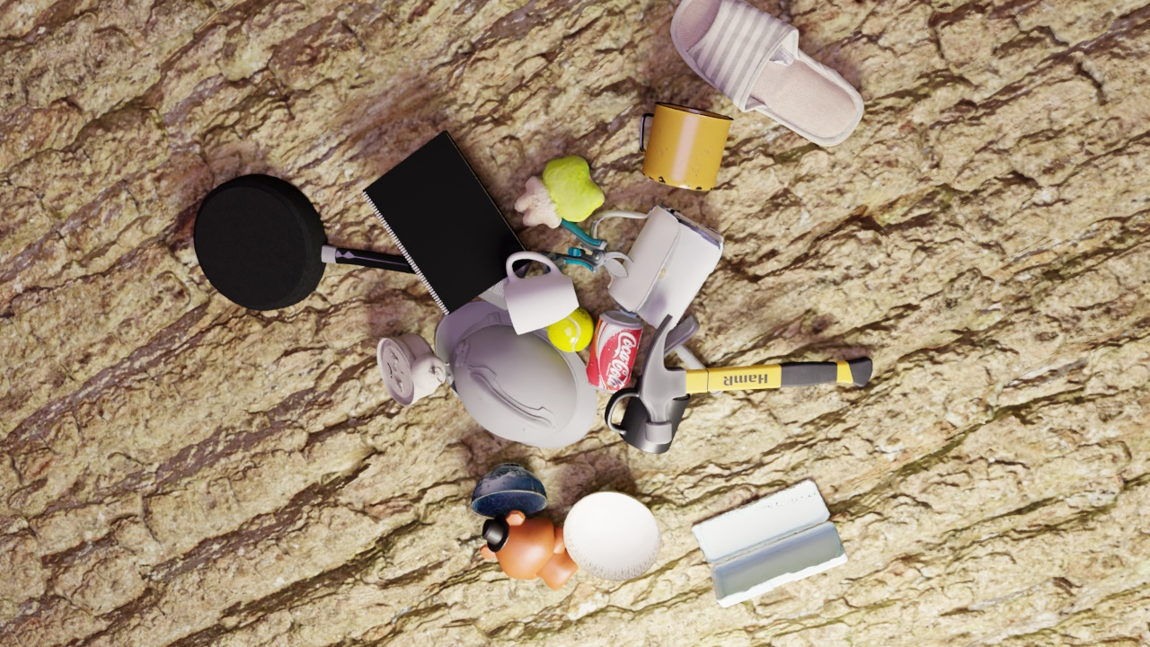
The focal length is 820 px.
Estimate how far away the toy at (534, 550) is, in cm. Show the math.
Endpoints: (483, 537), (574, 562)
True size ≈ 14.4 cm
Apparent size = √((574 − 483)² + (562 − 537)²) = 94 px
Distance from the camera = focal length × true size / apparent size = 820 × 14.4 / 94 = 125.6 cm
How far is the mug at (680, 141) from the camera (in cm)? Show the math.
Endpoints: (639, 135), (722, 156)
True size ≈ 11.0 cm
Apparent size = √((722 − 639)² + (156 − 135)²) = 86 px
Distance from the camera = focal length × true size / apparent size = 820 × 11.0 / 86 = 104.9 cm
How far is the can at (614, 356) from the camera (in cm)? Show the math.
Endpoints: (624, 311), (602, 391)
True size ≈ 11.6 cm
Apparent size = √((624 − 602)² + (391 − 311)²) = 83 px
Distance from the camera = focal length × true size / apparent size = 820 × 11.6 / 83 = 114.6 cm
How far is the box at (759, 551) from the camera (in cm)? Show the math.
Endpoints: (711, 578), (836, 529)
True size ≈ 19.5 cm
Apparent size = √((836 − 711)² + (578 − 529)²) = 134 px
Distance from the camera = focal length × true size / apparent size = 820 × 19.5 / 134 = 119.3 cm
